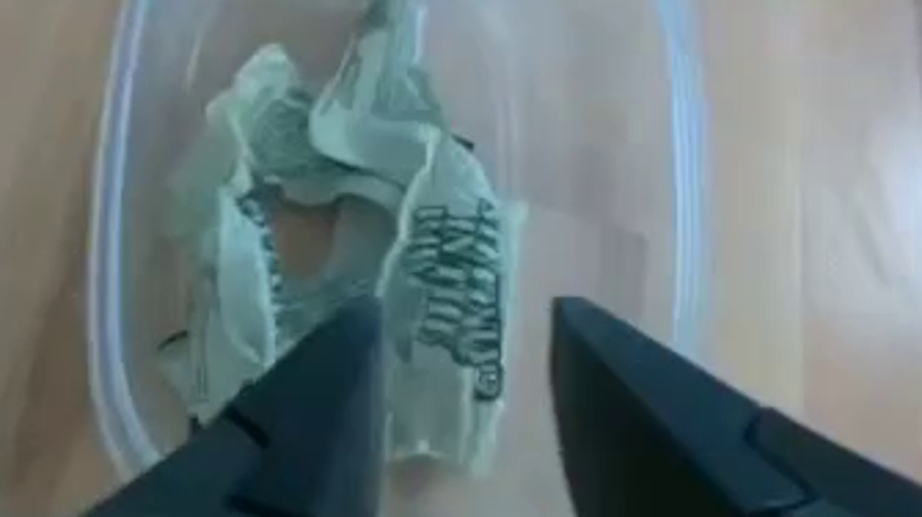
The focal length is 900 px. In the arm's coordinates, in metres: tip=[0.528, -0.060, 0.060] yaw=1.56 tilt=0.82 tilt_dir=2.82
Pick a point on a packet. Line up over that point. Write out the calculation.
Packet: pixel (449, 298)
Spot straight below the gripper: (348, 428)
Error right in the image ≈ 0.010 m
Error up in the image ≈ 0.018 m
Image right, in the arm's axes = (cos(yaw), sin(yaw)) = (cos(1.56), sin(1.56)) = (0.011, 1.000)
Image up, in the arm's axes = (-sin(yaw), cos(yaw)) = (-1.000, 0.011)
Move = error right × image right + error up × image up = 0.010 × (0.011, 1.000) + 0.018 × (-1.000, 0.011) = (-0.018, 0.010) m
Goal = tip + move = (0.528, -0.060) + (-0.018, 0.010) = (0.510, -0.050) m
Distance to move = √((-0.018)² + 0.010²) = 0.021 m
Lined up before the move (within 0.02 m)? 0.021 ≥ 0.02, so no
